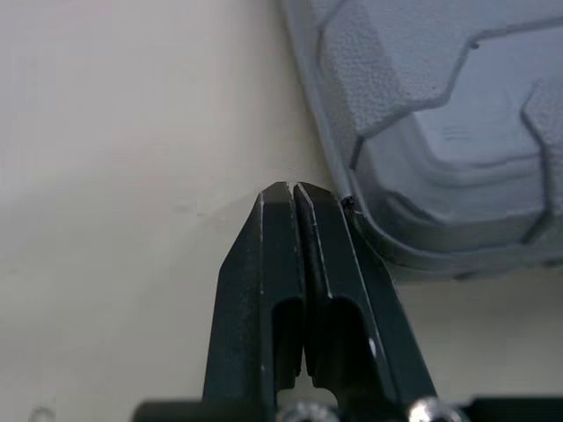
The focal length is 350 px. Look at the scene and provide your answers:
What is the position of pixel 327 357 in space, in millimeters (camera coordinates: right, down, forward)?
(8, 27, 62)

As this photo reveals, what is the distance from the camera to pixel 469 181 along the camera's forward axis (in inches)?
2.39

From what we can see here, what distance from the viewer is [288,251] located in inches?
2.50

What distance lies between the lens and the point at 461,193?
61mm

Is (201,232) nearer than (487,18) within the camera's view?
No

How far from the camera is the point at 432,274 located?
7.4cm

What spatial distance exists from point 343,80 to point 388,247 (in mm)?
39

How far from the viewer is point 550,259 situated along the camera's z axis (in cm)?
7.3

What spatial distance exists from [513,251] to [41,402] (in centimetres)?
11.5

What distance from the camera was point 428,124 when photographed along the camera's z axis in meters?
0.064

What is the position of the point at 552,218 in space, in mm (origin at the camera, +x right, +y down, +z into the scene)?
(50, 1, 62)

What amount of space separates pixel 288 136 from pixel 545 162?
0.072 metres

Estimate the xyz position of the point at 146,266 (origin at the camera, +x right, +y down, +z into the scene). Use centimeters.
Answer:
(-3.8, 1.5, 9.6)

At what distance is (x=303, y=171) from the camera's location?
0.343 ft

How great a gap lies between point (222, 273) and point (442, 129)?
49 mm

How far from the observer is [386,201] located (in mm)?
67

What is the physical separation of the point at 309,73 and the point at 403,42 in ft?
0.114

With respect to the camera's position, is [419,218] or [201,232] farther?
[201,232]

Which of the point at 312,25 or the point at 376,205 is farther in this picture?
the point at 312,25

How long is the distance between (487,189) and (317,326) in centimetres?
3.9

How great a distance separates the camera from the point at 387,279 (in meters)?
0.062
